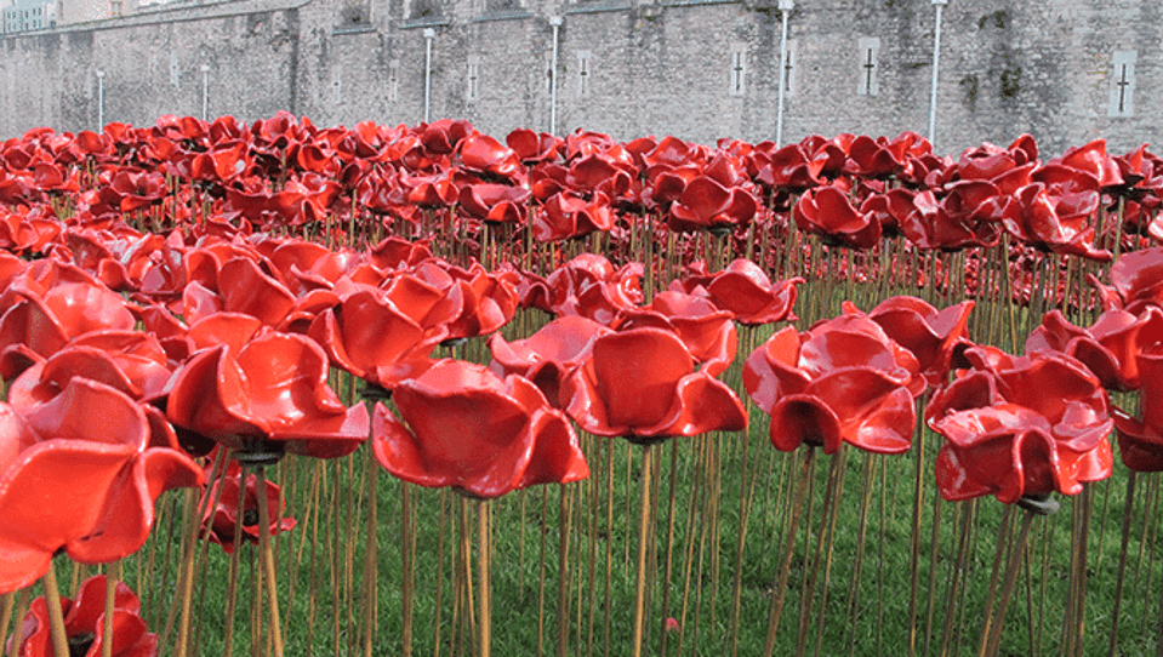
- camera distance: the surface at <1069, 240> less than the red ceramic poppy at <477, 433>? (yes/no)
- No.
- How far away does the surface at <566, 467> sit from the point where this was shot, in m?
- 0.756 meters.
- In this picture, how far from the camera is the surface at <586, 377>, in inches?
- 30.2 inches.
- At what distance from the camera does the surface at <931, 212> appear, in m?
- 0.941 meters.
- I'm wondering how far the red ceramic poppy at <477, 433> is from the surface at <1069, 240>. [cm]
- 42.1 centimeters.
